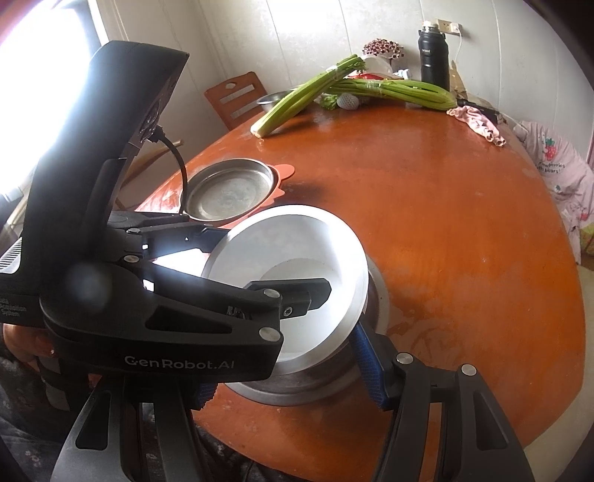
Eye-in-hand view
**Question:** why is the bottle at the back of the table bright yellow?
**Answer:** it's not yellow, it's black

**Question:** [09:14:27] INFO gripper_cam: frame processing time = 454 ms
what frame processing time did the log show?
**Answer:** the log shows a frame processing time of 454 ms.

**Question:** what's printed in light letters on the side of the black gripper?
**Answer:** it's marked with the text GenRobot.AI.

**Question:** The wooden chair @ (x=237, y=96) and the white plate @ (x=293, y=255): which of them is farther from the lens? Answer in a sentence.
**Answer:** Of the wooden chair @ (x=237, y=96) and the white plate @ (x=293, y=255), the more distant from the viewpoint is the wooden chair.

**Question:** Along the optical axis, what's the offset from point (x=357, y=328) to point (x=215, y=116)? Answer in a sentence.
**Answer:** The range offset of point (x=215, y=116) beyond point (x=357, y=328) is 115.1 cm.

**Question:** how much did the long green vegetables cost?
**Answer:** can't tell that from a photo

